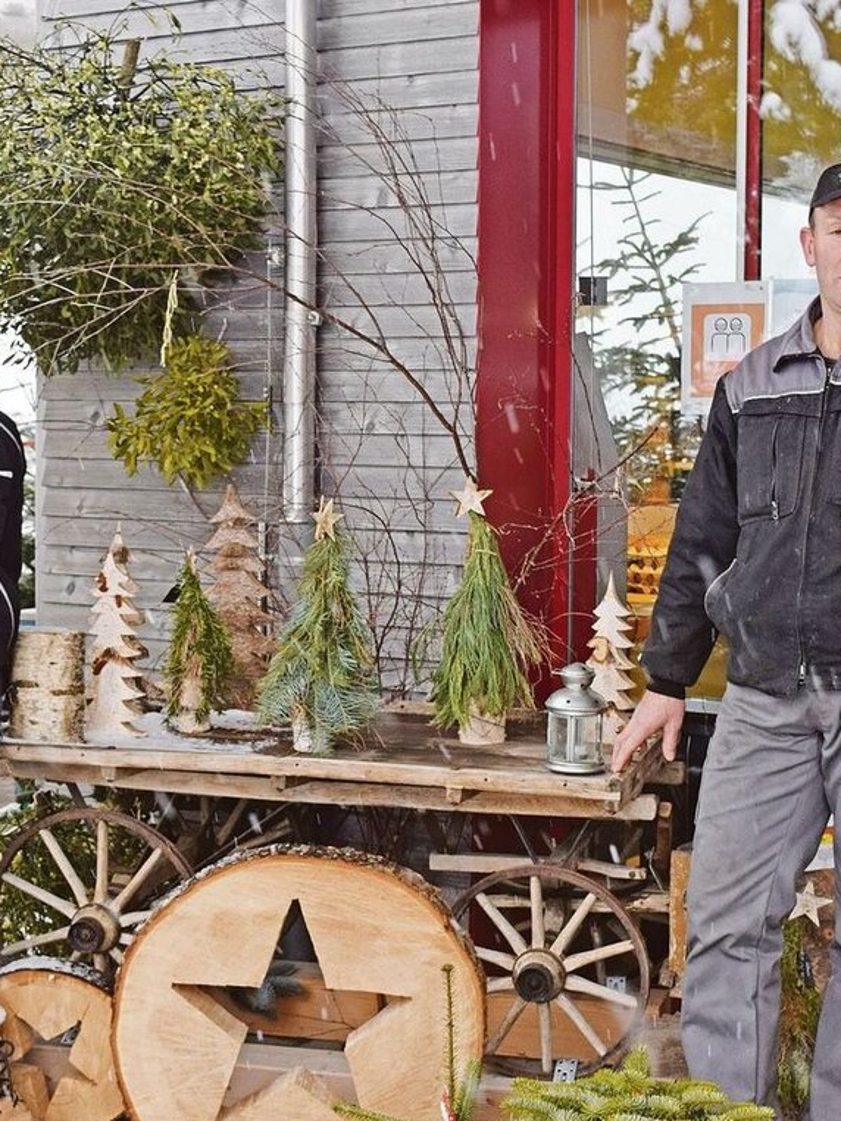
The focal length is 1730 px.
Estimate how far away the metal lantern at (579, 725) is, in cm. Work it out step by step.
Endpoints: (577, 662), (577, 775)
True size ≈ 27.5 cm
Size in the image = 775 − 662 = 113 px
Distance from the camera = focal length × true size ÷ size in the image = 1730 × 27.5 ÷ 113 = 421.0 cm
